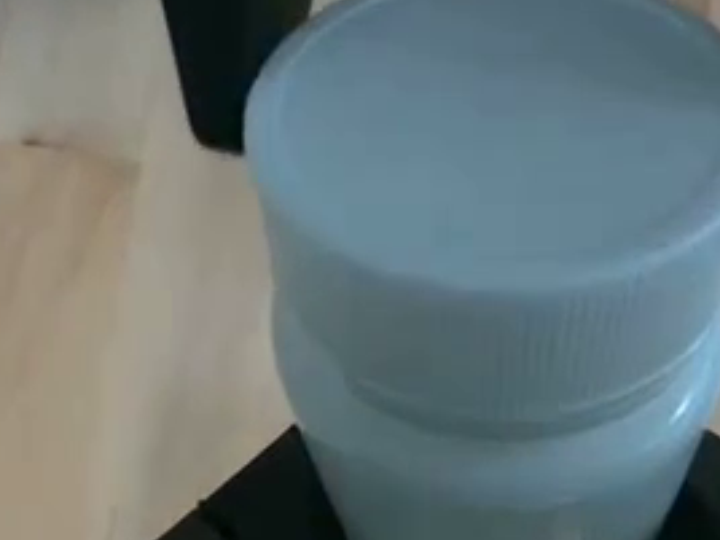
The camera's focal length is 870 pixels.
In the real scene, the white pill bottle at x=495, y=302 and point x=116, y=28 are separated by 224 mm, point to point.
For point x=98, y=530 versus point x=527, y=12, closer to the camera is point x=527, y=12.
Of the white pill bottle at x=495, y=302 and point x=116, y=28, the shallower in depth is the white pill bottle at x=495, y=302.
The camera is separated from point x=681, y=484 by 78 mm.
